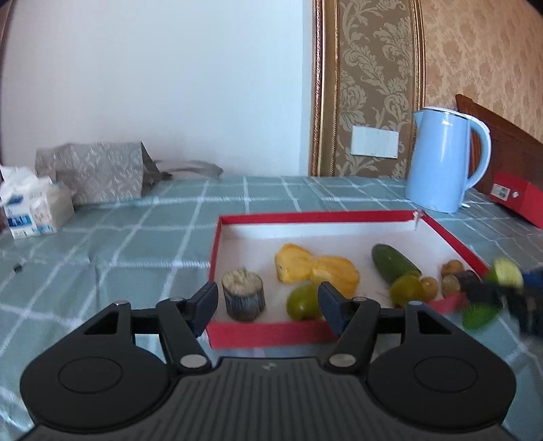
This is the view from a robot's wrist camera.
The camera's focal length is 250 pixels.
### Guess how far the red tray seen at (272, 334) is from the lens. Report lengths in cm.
17.4cm

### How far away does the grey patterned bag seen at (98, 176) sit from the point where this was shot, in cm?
43.4cm

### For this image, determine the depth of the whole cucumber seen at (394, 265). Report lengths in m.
0.249m

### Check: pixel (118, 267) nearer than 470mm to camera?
yes

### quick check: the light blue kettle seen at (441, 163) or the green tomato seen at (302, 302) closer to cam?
the green tomato

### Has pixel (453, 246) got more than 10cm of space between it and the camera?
yes

